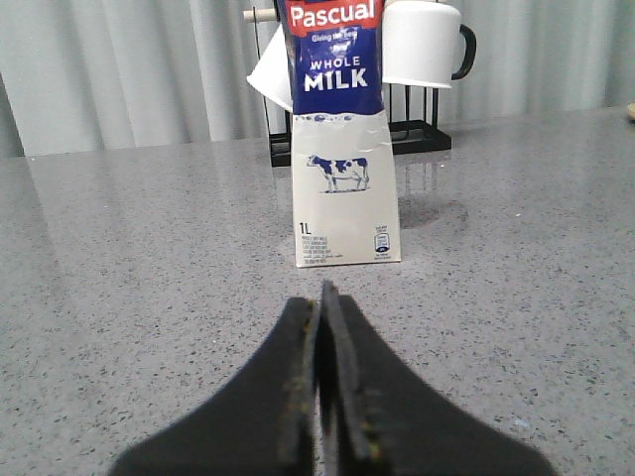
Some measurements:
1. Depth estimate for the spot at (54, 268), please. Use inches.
15.0 inches
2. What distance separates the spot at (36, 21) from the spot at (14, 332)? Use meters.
0.565 meters
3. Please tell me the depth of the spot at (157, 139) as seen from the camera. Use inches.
30.4 inches
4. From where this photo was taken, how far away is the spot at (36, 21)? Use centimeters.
69.3 centimeters
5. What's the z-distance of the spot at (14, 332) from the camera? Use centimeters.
30.1 centimeters
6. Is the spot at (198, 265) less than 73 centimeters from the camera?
yes
